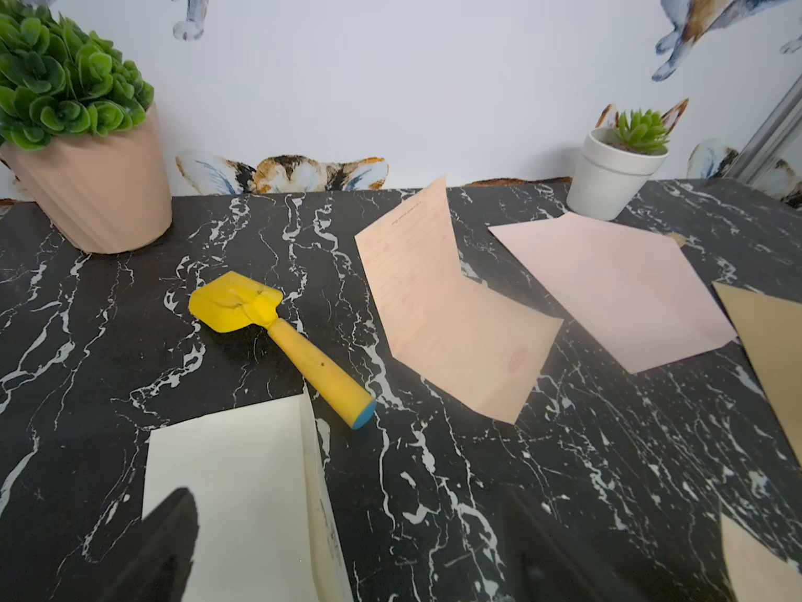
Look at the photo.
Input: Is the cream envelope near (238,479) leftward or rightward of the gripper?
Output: Looks like left.
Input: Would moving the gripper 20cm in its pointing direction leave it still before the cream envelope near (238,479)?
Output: No.
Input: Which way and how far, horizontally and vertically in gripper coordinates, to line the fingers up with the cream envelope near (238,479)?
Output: Move the gripper 7.1cm left and 10.7cm down.
